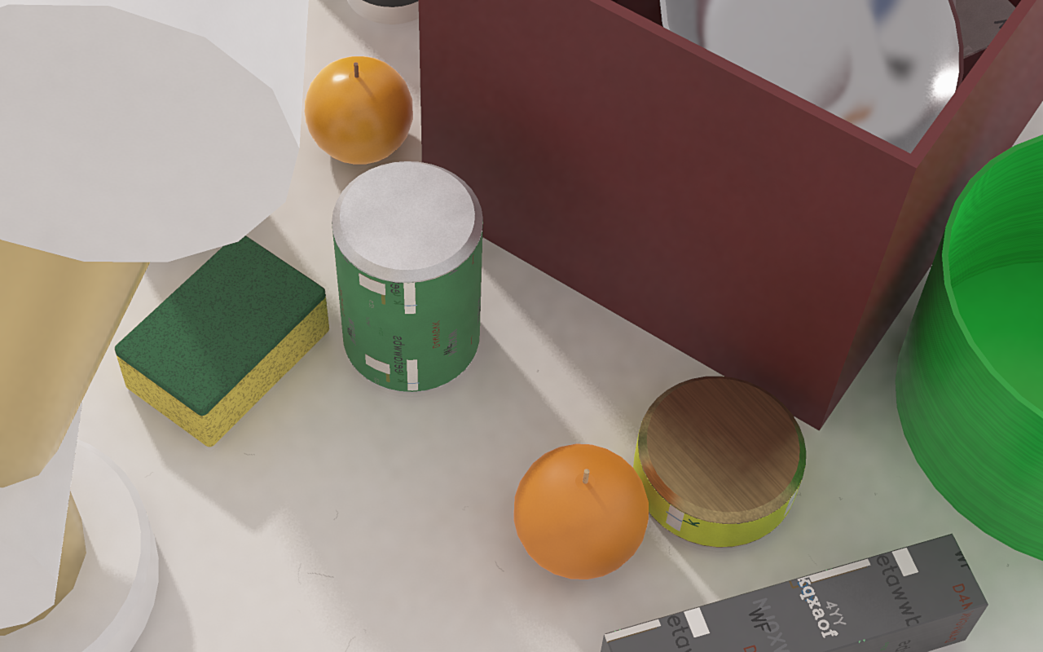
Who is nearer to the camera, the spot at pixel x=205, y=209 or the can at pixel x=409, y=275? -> The spot at pixel x=205, y=209.
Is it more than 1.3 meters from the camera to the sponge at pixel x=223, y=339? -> No.
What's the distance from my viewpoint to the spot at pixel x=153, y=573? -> 0.801 meters.
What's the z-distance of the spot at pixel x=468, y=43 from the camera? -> 0.820 meters.
